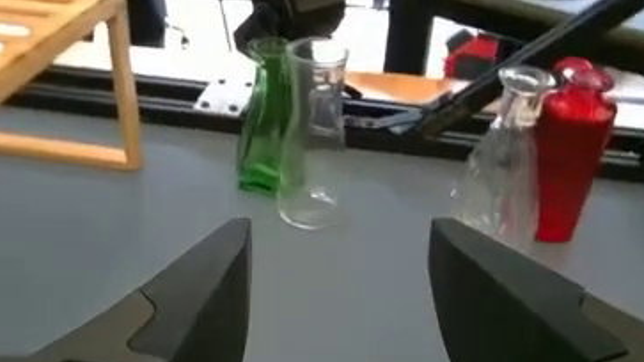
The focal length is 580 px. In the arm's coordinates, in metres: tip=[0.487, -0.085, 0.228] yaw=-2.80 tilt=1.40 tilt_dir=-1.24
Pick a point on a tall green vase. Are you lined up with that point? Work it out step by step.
Tall green vase: at (267, 118)
Going straight down, the gripper lands: below the image
Error right in the image ≈ -0.019 m
Error up in the image ≈ 0.339 m
Image right, in the arm's axes = (cos(yaw), sin(yaw)) = (cos(-2.80), sin(-2.80)) = (-0.942, -0.335)
Image up, in the arm's axes = (-sin(yaw), cos(yaw)) = (0.335, -0.942)
Move = error right * image right + error up * image up = -0.019 * (-0.942, -0.335) + 0.339 * (0.335, -0.942) = (0.131, -0.313) m
New position = tip + move = (0.487, -0.085) + (0.131, -0.313) = (0.618, -0.398) m
Length of the move = sqrt(0.131^2 + (-0.313)^2) = 0.339 m
Lined up (within 0.02 m)? 0.339 >= 0.02, so no
